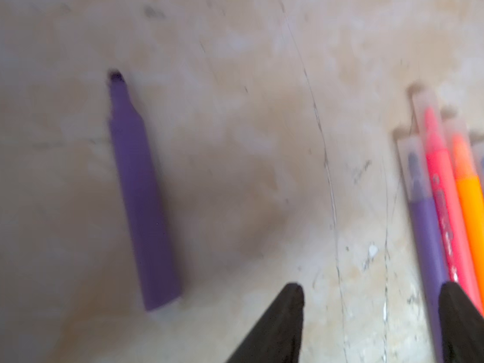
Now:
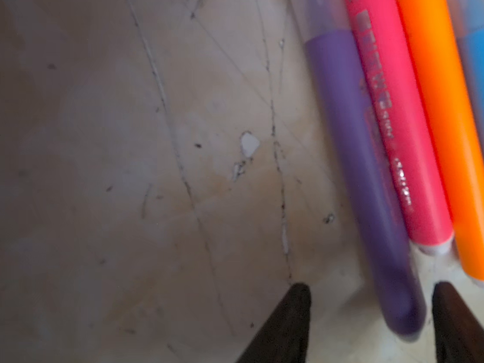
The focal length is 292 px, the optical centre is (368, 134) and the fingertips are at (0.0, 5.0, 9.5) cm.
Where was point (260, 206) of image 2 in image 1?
[374, 288]
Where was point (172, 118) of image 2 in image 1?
[337, 232]
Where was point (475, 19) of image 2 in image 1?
out of view
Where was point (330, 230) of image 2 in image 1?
[410, 308]
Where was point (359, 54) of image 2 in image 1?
[436, 210]
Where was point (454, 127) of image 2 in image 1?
out of view
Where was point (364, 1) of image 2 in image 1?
[442, 186]
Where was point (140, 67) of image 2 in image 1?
[326, 204]
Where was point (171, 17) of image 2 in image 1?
[345, 181]
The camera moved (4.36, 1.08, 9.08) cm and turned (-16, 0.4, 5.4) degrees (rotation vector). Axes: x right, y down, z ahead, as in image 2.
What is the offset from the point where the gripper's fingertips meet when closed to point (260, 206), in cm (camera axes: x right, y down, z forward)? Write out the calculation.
In image 1: (374, 288)
Lens distortion: small
Without the rotation = (374, 288) rotated by (16, -0.4, -5.4) degrees = (381, 194)
Disparity in x = 381 - 260 = 121 px
Pixels from centre = 381 - 368 = 13 px
Depth = (focal length * move right - pixels from centre * move ahead) / disparity = (292 * 4.36 - 13 * 9.08) / 121 = (1273.12 - 118.04) / 121 = 1155.08 / 121 = 9.5 cm
Right of the camera = (x - centre x) * depth / focal length = (260 - 368) * 9.5 / 292 = -3.5 cm
Down from the camera = (y - centre y) * depth / focal length = (206 - 134) * 9.5 / 292 = 2.3 cm
Offset = (right, down, depth) - fingertips = (-3.5, 2.3, 9.5) - (0.0, 5.0, 9.5) = (-3.5, -2.7, 0.0) cm
Would the fingertips close on that exact spot? no
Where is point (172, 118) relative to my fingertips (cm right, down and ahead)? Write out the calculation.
In image 1: (337, 232)
Lens distortion: small
Without the rotation = (337, 232) rotated by (16, -0.4, -5.4) degrees = (342, 150)
Disparity in x = 342 - 172 = 170 px
Pixels from centre = 342 - 368 = -26 px
Depth = (focal length * move right - pixels from centre * move ahead) / disparity = (292 * 4.36 - (-26) * 9.08) / 170 = (1273.12 - (-236.08)) / 170 = 1509.2 / 170 = 8.9 cm
Right of the camera = (x - centre x) * depth / focal length = (172 - 368) * 8.9 / 292 = -6.0 cm
Down from the camera = (y - centre y) * depth / focal length = (118 - 134) * 8.9 / 292 = -0.5 cm
Offset = (right, down, depth) - fingertips = (-6.0, -0.5, 8.9) - (0.0, 5.0, 9.5) = (-6.0, -5.5, -0.6) cm
Would the fingertips close on that exact spot? no
